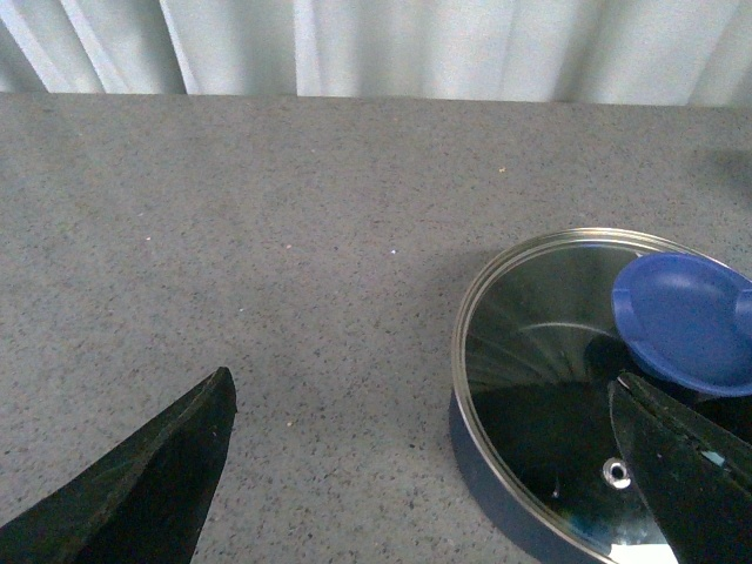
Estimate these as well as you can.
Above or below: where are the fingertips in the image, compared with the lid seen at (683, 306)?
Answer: below
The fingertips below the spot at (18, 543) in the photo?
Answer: no
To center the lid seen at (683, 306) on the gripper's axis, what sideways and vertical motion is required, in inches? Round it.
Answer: right 4 inches, then down 1 inch
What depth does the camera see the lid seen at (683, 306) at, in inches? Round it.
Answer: 7 inches
